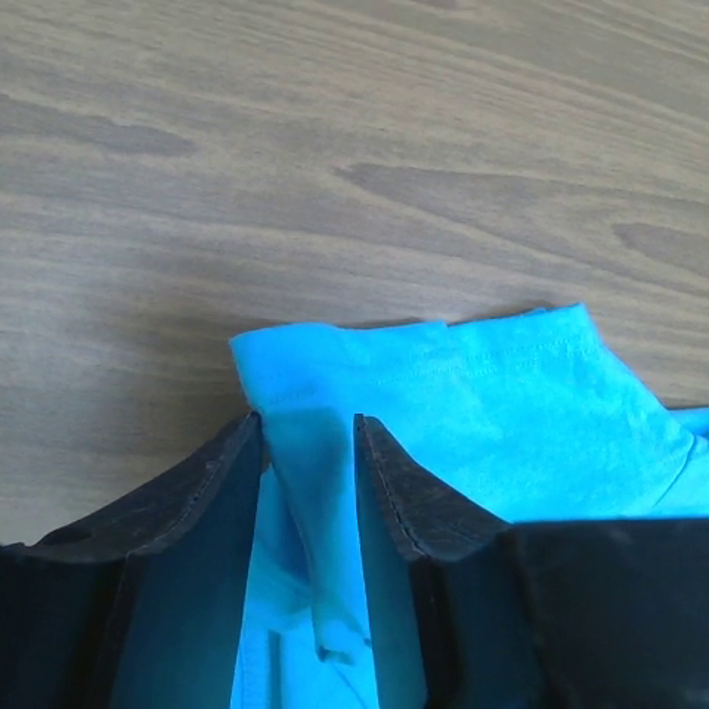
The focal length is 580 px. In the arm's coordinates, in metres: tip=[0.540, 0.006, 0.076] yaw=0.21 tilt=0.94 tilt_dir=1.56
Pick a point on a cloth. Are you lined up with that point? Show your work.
Cloth: at (517, 406)
Spot straight below the gripper: (306, 425)
Gap right in the picture ≈ 0.092 m
Gap up in the picture ≈ 0.000 m
Picture right, in the arm's axes = (cos(yaw), sin(yaw)) = (cos(0.21), sin(0.21)) = (0.978, 0.208)
Picture up, in the arm's axes = (-sin(yaw), cos(yaw)) = (-0.208, 0.978)
Move = gap right · picture right + gap up · picture up = 0.092 · (0.978, 0.208) + 0.000 · (-0.208, 0.978) = (0.090, 0.019) m
Target = tip + move = (0.540, 0.006) + (0.090, 0.019) = (0.630, 0.025) m
Length of the move = √(0.090² + 0.019²) = 0.092 m
Lined up (within 0.02 m)? 0.092 ≥ 0.02, so no
